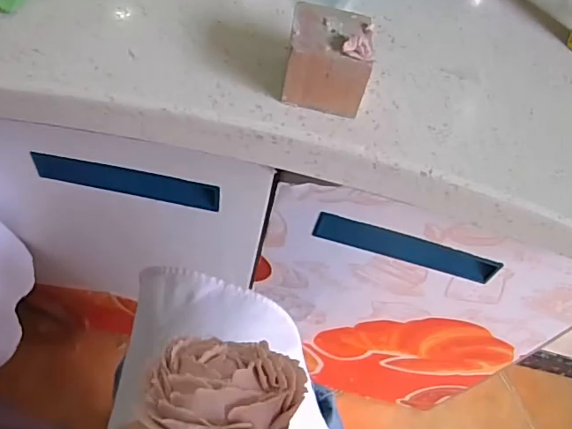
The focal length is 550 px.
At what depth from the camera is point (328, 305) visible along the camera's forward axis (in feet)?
2.485

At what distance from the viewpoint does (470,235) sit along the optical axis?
545 millimetres

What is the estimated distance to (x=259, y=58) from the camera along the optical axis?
1.222 feet

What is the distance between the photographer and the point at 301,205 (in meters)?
0.569

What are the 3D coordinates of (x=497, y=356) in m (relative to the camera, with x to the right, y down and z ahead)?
(0.336, 0.200, 0.779)

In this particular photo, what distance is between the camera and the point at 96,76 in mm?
347

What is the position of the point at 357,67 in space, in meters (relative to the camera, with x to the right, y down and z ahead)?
(0.046, -0.089, 0.321)

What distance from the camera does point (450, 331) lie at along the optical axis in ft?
2.483

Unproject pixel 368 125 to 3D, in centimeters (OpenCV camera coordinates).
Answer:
(5.6, -5.9, 35.6)

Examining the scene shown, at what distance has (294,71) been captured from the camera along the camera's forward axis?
332 millimetres

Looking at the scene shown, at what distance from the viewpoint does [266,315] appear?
0.442 meters

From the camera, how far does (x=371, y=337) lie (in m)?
0.817
